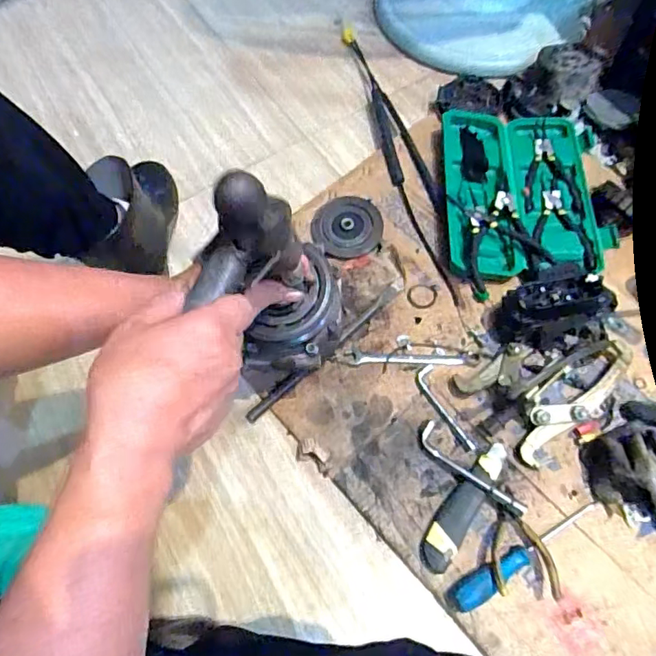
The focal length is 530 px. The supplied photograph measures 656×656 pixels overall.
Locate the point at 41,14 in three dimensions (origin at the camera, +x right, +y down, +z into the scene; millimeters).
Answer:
(-591, -647, 1088)

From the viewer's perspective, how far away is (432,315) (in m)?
0.732

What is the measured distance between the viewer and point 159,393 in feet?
0.944

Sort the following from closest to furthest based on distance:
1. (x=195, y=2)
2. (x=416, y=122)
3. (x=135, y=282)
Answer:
(x=135, y=282)
(x=416, y=122)
(x=195, y=2)

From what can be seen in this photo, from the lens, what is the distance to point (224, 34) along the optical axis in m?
1.043

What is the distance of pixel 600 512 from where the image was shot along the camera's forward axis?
1.972 feet

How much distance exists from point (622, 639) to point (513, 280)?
1.416 ft

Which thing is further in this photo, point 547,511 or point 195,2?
point 195,2

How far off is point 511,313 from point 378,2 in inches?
29.70

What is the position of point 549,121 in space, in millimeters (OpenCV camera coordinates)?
(364, -340, 869)

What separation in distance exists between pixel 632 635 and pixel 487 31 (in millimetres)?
987

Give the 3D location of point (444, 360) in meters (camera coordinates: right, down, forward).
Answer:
(0.154, 0.043, 0.696)

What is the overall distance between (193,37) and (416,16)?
0.438 meters

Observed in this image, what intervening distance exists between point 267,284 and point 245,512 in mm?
302

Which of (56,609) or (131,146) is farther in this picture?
(131,146)

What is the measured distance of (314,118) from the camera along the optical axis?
0.942 meters

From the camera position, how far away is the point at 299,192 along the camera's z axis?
0.863 meters

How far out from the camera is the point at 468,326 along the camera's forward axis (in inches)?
28.32

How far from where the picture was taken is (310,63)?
1005 millimetres

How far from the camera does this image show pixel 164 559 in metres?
0.607

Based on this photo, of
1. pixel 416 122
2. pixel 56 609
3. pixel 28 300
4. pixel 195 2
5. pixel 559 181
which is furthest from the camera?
pixel 195 2

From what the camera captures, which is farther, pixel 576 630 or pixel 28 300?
pixel 576 630

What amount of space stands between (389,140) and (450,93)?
13.4cm
